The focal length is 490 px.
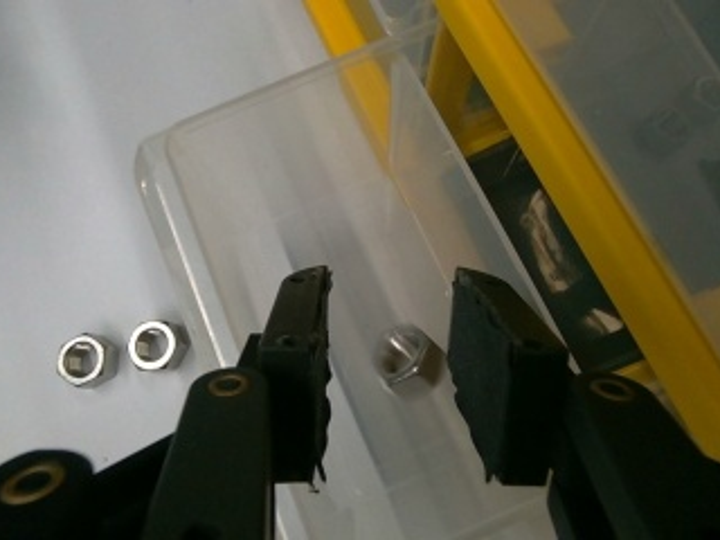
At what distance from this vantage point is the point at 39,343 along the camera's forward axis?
0.715ft

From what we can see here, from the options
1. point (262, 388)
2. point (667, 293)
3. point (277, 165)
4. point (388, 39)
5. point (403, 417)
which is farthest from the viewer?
point (403, 417)

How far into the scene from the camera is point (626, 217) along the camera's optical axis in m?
0.109

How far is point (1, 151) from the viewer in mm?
243

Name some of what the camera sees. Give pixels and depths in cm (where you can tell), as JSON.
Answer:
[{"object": "yellow organizer", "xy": [586, 169], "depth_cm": 11.0}, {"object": "steel nut", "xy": [408, 356], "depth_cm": 19.8}, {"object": "drawer", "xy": [237, 169]}]

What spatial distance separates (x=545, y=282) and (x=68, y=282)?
0.727ft

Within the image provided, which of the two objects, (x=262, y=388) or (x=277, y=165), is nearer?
(x=262, y=388)

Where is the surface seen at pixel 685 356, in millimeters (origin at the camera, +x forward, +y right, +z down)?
(103, 67, 18)

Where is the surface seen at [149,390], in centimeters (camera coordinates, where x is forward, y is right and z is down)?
(21.2, -9.3, 5.3)

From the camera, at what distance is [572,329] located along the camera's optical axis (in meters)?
0.219

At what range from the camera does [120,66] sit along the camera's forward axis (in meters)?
0.254

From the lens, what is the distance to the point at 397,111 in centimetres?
16.5

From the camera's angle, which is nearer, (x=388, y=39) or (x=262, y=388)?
(x=262, y=388)

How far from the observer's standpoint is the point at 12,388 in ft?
0.699

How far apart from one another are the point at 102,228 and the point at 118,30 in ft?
0.375

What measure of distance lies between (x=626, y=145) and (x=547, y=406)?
0.226 feet

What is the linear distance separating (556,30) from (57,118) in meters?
0.243

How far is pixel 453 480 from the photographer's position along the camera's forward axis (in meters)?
0.203
